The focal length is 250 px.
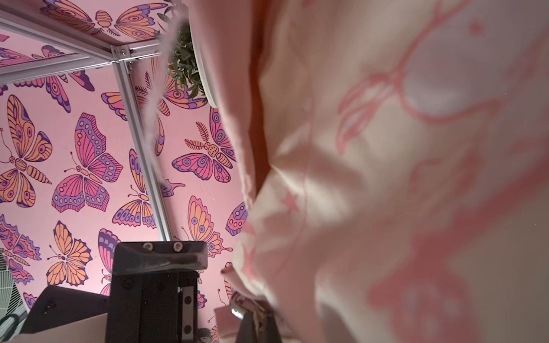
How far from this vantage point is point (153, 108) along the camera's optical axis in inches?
25.86

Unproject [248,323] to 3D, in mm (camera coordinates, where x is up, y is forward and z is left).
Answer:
(-48, 82, 9)

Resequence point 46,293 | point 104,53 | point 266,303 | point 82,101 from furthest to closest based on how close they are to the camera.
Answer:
1. point 82,101
2. point 104,53
3. point 46,293
4. point 266,303

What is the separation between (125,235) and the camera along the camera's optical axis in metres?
0.730

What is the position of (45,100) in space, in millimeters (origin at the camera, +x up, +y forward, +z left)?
(179, 639, 618)

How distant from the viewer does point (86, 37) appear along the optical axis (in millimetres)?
499

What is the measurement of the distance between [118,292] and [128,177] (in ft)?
2.035

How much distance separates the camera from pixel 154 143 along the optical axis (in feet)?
2.228

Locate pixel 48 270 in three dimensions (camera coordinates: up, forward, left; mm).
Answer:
(-299, 742, 731)

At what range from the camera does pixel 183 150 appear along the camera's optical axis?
0.687 meters

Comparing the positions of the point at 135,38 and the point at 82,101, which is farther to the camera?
the point at 82,101

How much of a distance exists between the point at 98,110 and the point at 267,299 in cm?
76.2

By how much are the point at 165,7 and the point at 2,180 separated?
0.708m

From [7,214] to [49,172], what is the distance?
20.1 centimetres

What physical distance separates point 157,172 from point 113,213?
187 millimetres

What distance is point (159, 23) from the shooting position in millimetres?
521

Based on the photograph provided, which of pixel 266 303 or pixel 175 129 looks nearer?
pixel 266 303

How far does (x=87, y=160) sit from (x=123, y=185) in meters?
0.117

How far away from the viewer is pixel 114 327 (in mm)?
153

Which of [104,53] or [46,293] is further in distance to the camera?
[104,53]

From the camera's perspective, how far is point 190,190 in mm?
713

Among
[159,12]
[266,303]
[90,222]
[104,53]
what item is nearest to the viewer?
[266,303]

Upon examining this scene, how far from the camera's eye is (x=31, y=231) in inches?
28.10
